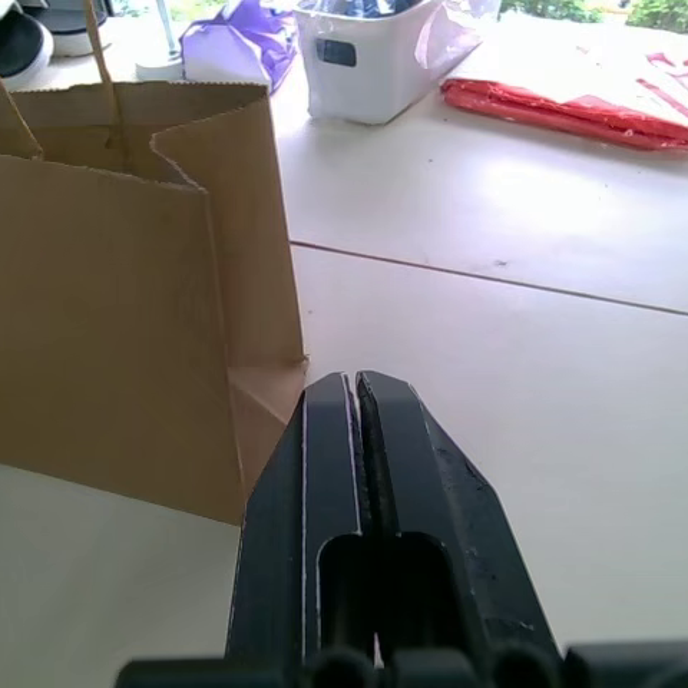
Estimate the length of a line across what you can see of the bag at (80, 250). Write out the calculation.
Real span ~ 16.9 cm
Opposite edges: (80, 86), (80, 482)
Span in pixels = 482 - 86 = 396 px
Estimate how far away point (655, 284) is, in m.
0.327
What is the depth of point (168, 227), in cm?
16.3
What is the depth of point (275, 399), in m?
0.215
